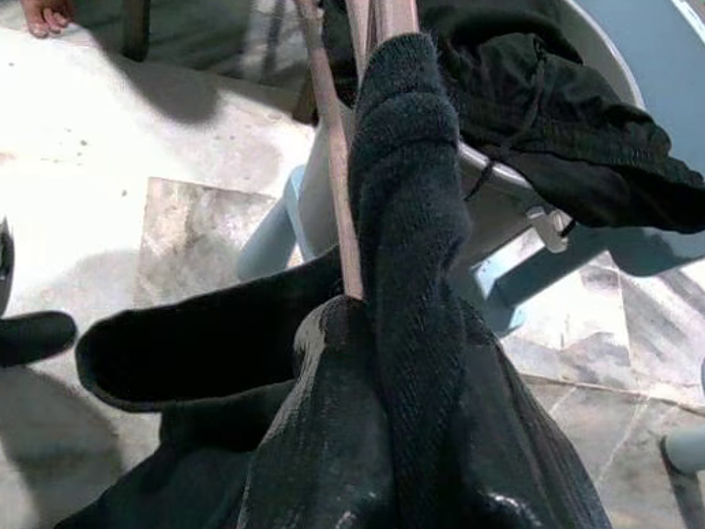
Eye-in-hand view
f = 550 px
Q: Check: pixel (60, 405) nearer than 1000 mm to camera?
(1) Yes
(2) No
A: 1
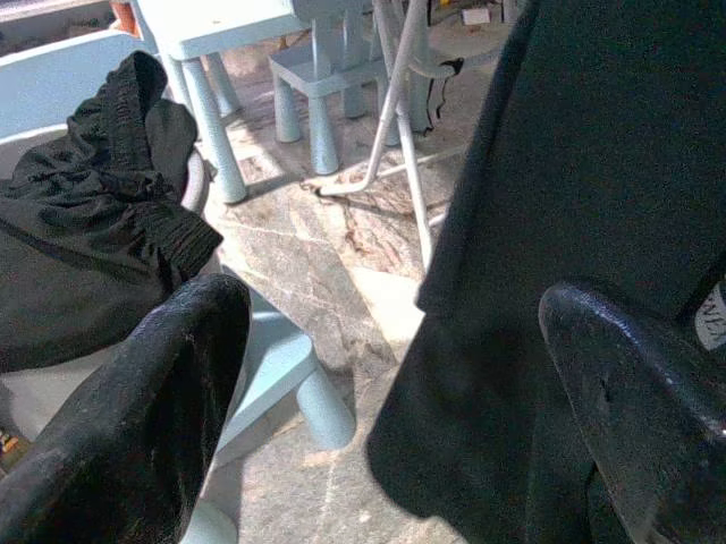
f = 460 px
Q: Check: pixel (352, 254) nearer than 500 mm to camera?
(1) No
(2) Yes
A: 1
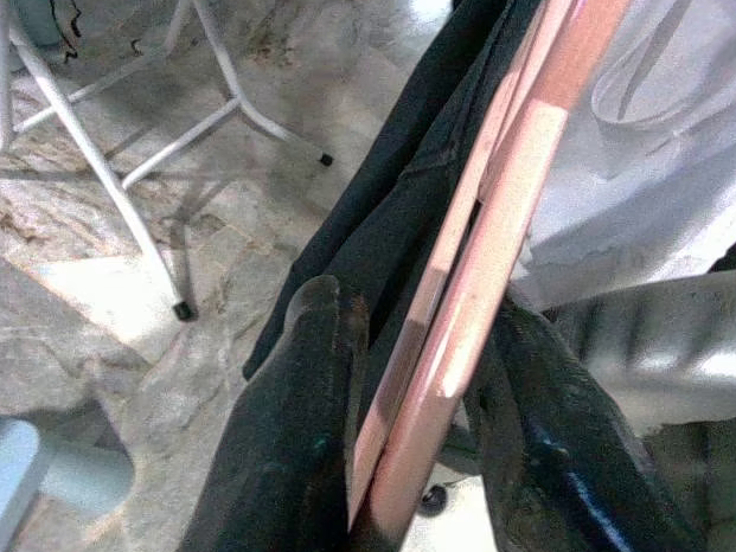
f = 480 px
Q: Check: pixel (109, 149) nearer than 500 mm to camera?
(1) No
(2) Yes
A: 1
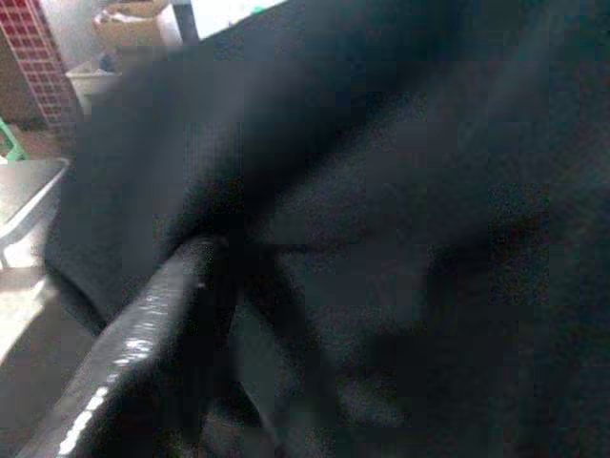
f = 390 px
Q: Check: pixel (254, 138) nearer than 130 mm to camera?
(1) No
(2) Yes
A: 2
